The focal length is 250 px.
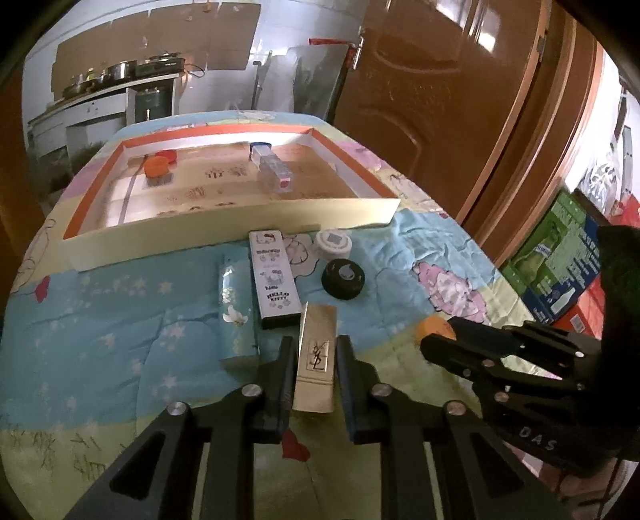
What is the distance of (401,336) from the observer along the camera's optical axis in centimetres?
15.7

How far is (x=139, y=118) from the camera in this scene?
103.0 cm

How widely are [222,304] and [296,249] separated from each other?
7.5cm

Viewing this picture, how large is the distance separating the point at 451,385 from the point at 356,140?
1.01 m

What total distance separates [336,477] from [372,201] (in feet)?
0.68

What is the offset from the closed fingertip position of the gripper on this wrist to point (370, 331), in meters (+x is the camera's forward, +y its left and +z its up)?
(0.024, -0.034, 0.001)

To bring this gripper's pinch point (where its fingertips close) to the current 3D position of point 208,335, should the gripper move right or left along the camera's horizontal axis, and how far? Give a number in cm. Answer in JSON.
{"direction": "left", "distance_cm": 6.2}

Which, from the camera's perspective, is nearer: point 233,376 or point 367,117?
point 233,376

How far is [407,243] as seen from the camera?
0.23m

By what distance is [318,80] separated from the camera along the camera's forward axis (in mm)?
1217

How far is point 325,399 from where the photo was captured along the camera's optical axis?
0.10 metres

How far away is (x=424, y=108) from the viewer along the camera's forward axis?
0.55 metres

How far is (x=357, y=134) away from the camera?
89.1 cm

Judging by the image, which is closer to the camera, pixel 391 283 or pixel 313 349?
pixel 313 349

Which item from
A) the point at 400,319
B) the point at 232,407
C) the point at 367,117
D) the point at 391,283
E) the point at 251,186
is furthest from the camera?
the point at 367,117

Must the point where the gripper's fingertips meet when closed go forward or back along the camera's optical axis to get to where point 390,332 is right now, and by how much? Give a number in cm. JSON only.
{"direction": "forward", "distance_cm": 2.7}

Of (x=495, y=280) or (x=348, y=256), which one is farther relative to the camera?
(x=495, y=280)

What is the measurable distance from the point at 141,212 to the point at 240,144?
0.661 ft

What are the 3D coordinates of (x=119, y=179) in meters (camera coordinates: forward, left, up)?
(0.200, 0.232, 0.118)

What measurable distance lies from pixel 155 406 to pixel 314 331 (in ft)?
0.31

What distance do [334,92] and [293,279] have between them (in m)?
1.29

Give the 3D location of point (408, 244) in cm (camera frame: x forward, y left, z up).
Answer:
(23.3, -9.1, 3.5)

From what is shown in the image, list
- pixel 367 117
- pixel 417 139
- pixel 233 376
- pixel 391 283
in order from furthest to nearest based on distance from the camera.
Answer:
pixel 367 117
pixel 417 139
pixel 391 283
pixel 233 376

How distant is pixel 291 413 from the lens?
0.365ft

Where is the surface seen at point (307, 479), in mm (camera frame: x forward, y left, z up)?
(89, 5, -96)

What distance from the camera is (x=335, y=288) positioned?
164 mm

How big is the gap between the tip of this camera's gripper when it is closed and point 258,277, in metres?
0.06
